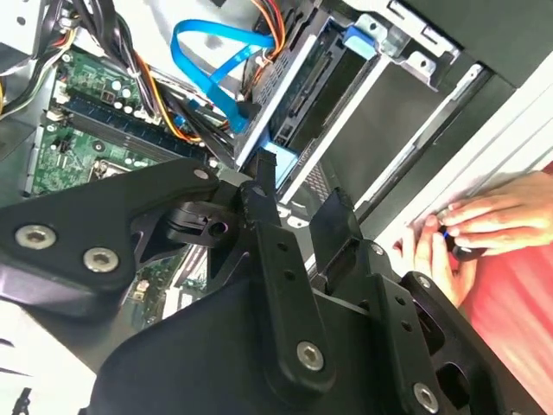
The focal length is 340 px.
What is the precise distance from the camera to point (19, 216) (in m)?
0.067

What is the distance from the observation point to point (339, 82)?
0.626ft

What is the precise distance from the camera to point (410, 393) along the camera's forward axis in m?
0.067

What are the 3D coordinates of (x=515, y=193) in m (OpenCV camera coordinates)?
(0.297, -0.015, 0.419)

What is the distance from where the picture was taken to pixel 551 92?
0.376 metres

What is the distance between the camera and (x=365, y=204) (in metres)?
0.224

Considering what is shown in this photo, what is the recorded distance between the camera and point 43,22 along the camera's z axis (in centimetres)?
21.7

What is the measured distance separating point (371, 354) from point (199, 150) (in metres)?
0.300

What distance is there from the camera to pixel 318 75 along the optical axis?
188mm

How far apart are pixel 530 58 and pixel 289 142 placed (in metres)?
0.132

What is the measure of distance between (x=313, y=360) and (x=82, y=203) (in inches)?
2.41

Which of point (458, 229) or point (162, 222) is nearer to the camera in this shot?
point (162, 222)

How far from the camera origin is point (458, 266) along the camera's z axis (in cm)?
49.5

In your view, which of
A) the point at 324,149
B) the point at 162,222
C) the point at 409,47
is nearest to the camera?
the point at 162,222

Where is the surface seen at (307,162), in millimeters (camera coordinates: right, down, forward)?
(20, -27, 218)

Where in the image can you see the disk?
(278,160)

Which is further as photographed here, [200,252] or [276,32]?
[200,252]

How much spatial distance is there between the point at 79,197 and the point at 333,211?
0.350 ft
